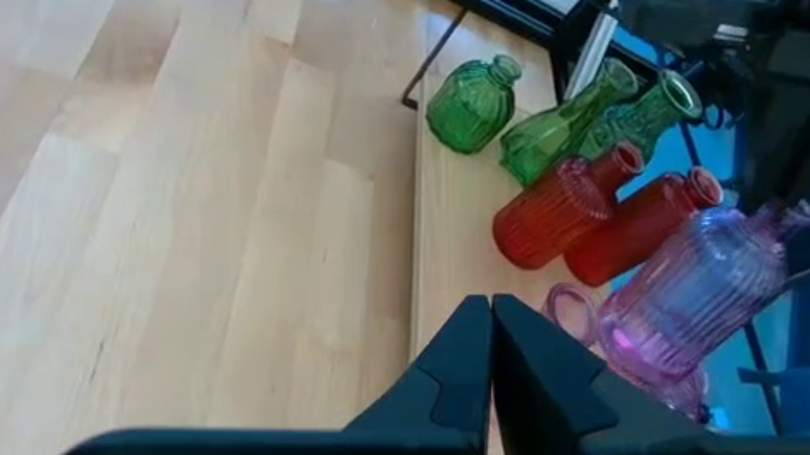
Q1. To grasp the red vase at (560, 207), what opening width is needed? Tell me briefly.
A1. Approximately 5.6 centimetres.

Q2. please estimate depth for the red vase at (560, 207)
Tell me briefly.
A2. Close to 42.7 centimetres.

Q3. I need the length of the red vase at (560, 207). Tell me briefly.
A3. Probably 13.3 centimetres.

